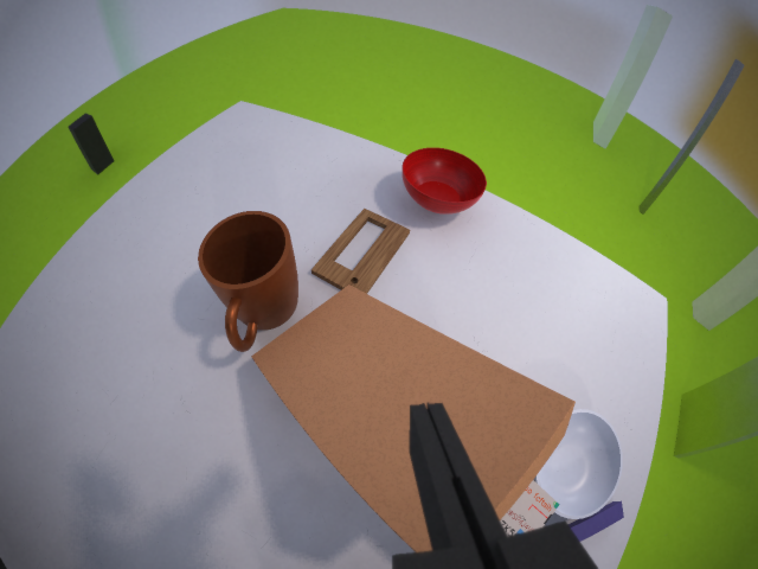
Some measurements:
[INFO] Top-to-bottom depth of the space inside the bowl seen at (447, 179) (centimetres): 4 cm
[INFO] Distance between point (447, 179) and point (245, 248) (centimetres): 28 cm
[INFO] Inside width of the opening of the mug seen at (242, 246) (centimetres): 7 cm
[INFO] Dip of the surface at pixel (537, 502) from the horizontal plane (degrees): 0 degrees
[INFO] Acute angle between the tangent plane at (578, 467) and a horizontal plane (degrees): 0 degrees
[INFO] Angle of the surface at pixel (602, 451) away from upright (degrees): 44 degrees
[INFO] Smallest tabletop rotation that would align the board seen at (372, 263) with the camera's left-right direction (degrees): 60 degrees
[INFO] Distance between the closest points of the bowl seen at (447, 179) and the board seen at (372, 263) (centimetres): 3 cm
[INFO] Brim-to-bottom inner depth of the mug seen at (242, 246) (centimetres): 9 cm
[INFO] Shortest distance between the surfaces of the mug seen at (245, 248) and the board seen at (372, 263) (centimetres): 2 cm
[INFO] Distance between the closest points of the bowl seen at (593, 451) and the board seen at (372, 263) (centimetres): 22 cm
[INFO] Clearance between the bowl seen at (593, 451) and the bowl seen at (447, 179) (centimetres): 25 cm
